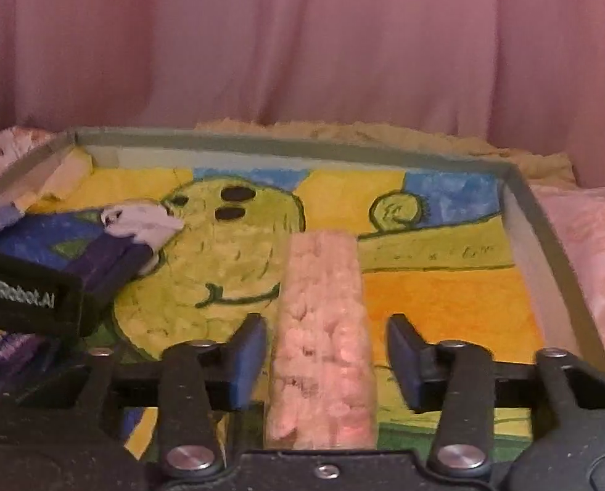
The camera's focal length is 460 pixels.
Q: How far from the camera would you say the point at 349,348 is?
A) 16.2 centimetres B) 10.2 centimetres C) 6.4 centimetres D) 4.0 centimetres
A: A)
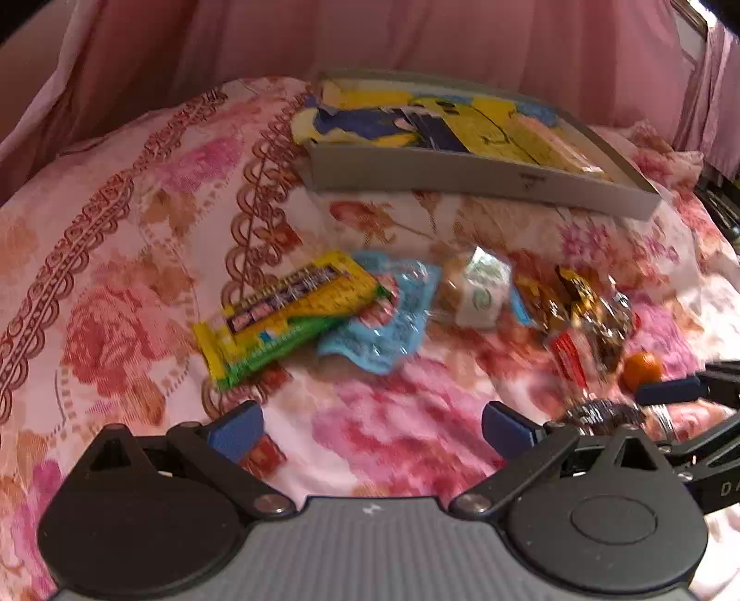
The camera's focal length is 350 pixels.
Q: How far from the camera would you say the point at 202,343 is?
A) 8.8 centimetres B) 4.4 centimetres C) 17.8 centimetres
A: C)
